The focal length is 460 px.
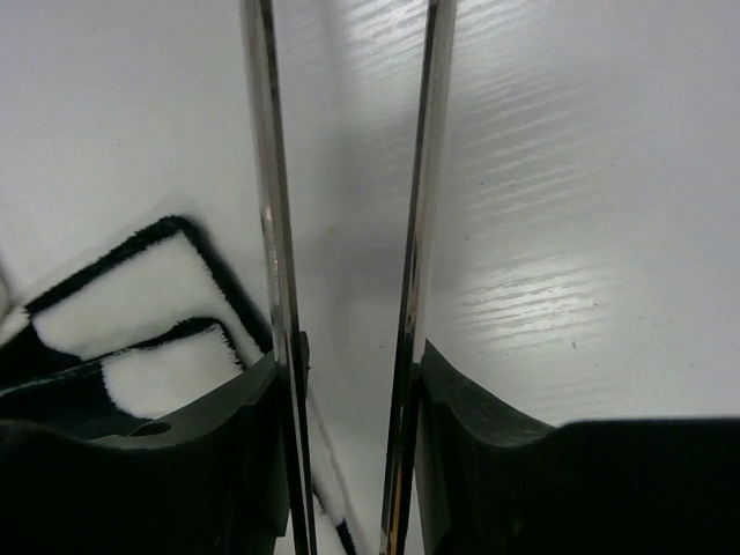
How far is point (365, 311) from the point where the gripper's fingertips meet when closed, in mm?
24

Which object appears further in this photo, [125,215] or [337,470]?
[337,470]

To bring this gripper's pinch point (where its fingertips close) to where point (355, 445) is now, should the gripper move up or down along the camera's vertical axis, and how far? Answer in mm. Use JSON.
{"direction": "down", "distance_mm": 52}

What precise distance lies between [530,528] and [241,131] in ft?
0.472

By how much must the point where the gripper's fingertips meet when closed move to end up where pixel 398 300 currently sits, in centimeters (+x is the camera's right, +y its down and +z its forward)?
(1.5, -1.2, 2.0)

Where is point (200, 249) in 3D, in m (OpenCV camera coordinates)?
(-0.062, -0.011, 0.164)

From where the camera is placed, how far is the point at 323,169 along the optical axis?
15.3cm

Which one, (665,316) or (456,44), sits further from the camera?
(665,316)

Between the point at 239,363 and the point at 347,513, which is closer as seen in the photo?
the point at 239,363

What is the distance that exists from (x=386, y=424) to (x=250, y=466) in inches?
4.86

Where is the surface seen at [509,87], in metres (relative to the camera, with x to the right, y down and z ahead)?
(0.041, -0.059, 0.137)

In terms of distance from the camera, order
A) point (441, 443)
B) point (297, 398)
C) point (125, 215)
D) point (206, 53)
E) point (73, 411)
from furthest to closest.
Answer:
point (73, 411) > point (125, 215) > point (206, 53) > point (297, 398) > point (441, 443)

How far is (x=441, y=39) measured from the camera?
0.134 meters

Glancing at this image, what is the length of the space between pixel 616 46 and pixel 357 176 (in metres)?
0.085

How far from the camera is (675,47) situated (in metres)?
0.128

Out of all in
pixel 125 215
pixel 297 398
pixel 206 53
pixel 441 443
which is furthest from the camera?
pixel 125 215

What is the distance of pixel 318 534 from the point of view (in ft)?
0.671

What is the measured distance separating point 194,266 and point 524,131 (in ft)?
0.398

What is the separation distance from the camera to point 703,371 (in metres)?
0.167

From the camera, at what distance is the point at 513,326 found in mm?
168

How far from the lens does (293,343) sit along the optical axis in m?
0.132

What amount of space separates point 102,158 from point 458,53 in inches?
4.98

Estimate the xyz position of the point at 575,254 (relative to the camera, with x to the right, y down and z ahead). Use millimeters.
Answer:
(69, -9, 155)

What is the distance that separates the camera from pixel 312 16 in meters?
0.136

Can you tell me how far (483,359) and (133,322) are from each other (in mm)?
135

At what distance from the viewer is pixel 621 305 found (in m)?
0.160

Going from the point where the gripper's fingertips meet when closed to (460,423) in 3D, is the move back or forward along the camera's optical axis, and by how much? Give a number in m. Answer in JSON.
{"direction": "back", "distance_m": 0.076}
